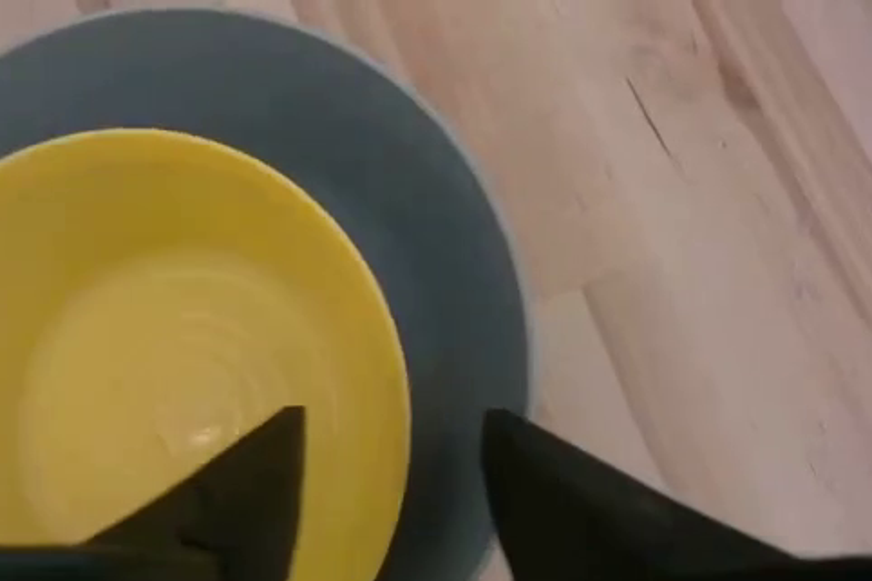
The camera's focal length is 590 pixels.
(1) Which direction along the image's vertical axis must the gripper shift to point at the yellow bowl near (123,297)? Answer in JSON.
Solution: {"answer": "up"}
(2) Estimate the vertical offset, in the gripper's own frame, from the end-effector axis to the grey bowl near (232,78). Answer in inches. Answer in JSON. Use signs: + is up.
Solution: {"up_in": 2.5}
(3) Which way should I jog the tool to line it up with the yellow bowl near (123,297), left or right? Answer in JSON.
Solution: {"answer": "left"}
(4) Along the approach axis only, how far from the fingertips to the yellow bowl near (123,297), in inches? Answer in JSON.
Solution: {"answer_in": 1.7}
(5) My fingers vs the grey bowl near (232,78): how far apart, left to right, in inches? Answer in JSON. Count left as positive.
Solution: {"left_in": 1.6}
